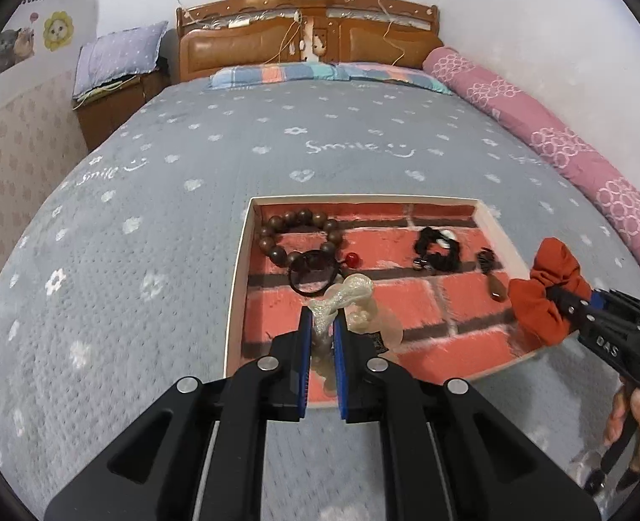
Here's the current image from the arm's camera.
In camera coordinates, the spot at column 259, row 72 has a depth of 99 centimeters.
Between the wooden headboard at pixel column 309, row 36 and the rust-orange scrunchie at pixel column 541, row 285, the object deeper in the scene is the wooden headboard.
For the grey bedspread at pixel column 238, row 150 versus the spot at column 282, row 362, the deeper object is the grey bedspread at pixel column 238, row 150.
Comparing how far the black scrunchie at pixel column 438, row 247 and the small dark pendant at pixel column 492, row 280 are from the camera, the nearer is the small dark pendant.
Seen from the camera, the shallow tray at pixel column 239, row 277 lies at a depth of 24 centimeters.
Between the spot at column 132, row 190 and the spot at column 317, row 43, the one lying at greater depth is the spot at column 317, row 43.
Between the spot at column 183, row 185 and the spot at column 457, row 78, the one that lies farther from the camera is the spot at column 457, row 78.
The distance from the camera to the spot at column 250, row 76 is 98 centimeters.
